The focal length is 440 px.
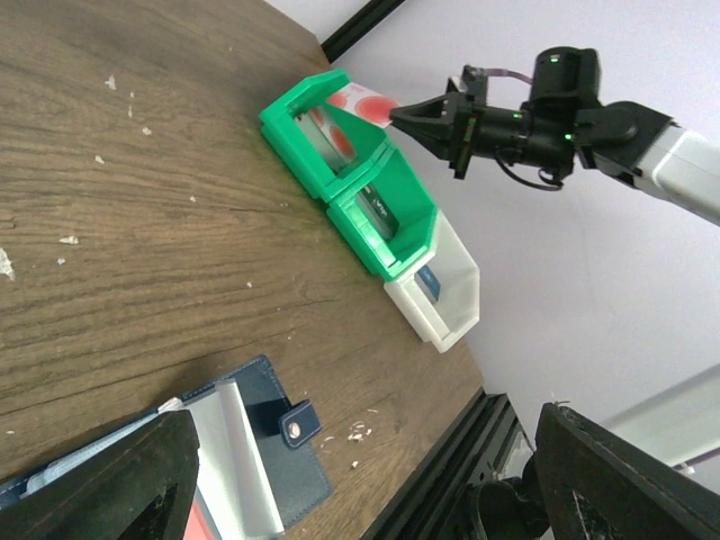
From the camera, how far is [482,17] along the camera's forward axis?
2.451 ft

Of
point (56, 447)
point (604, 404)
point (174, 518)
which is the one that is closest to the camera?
point (174, 518)

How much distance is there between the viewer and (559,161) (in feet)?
1.577

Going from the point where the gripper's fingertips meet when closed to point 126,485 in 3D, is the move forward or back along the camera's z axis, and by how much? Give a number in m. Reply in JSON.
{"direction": "back", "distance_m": 0.027}

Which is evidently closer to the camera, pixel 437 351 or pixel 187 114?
pixel 187 114

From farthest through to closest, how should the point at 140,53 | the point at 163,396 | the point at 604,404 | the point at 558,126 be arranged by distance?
the point at 604,404 > the point at 558,126 > the point at 140,53 > the point at 163,396

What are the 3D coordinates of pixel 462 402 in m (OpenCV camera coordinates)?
(0.138, 0.181, 0.619)

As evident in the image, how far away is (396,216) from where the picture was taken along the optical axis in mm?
675

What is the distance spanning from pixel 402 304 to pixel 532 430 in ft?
1.261

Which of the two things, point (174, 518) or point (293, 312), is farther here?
point (293, 312)

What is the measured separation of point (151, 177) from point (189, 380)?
16.3cm

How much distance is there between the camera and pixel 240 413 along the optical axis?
0.256 meters

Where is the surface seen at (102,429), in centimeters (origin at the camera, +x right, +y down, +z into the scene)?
(-14.1, 8.4, 23.5)

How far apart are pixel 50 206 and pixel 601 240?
704 millimetres

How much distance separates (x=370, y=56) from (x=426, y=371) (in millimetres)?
618

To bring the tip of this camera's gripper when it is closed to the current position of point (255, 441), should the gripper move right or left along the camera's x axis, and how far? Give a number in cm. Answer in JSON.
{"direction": "left", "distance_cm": 6.6}

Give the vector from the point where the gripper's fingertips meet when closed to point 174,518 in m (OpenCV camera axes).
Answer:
(-0.037, 0.012, -0.012)

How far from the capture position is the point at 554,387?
2.418ft

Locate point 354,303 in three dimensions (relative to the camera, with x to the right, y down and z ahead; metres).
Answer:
(-0.011, 0.033, 0.504)

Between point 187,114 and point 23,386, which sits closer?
point 23,386

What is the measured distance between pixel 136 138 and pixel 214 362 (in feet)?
0.624

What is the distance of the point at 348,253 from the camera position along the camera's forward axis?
54.5cm

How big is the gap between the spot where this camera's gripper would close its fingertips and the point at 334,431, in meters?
0.306

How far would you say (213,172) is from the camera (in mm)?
407

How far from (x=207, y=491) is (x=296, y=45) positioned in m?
0.691

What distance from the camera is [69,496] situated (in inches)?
2.30

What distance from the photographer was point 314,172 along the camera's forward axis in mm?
494
